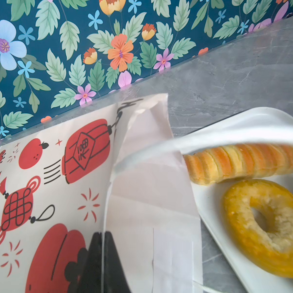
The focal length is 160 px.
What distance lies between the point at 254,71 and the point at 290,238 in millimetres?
358

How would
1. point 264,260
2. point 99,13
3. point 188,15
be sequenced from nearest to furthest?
point 264,260, point 99,13, point 188,15

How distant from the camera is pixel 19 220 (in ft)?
0.409

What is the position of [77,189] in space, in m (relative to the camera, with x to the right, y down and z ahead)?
(-0.056, 0.034, 0.124)

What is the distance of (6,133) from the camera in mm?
380

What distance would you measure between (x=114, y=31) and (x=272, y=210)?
1.371 ft

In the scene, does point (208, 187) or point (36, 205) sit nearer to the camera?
point (36, 205)

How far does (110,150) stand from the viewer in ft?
0.427

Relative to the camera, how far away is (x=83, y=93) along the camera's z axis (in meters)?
0.434

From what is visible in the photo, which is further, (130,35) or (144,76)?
(144,76)

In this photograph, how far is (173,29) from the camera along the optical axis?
0.460 m

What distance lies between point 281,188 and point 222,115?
0.551 ft

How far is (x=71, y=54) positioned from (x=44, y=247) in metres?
0.390

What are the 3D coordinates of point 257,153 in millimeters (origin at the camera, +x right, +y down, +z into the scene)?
(137, 9, 257)

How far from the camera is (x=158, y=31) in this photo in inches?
17.40

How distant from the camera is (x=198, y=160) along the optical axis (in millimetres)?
262

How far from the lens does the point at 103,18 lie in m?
0.356

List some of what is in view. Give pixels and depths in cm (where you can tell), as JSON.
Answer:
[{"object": "paper bag", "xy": [30, 189], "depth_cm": 14.0}, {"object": "long striped loaf", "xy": [246, 162], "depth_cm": 25.3}, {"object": "ring", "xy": [272, 228]}]
